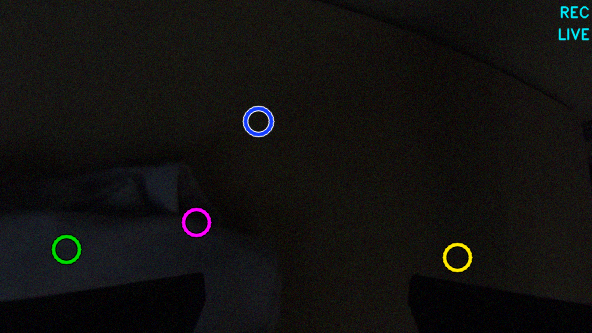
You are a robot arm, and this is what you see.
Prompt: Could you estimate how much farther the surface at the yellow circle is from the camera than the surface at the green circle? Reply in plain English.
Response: 14.0 cm.

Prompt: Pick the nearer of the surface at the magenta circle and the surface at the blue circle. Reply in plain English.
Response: The surface at the magenta circle is nearer.

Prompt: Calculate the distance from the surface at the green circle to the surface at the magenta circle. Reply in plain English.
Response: Looks like 8.1 cm.

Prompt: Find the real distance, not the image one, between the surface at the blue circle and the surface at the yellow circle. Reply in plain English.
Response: It's about 22.0 cm.

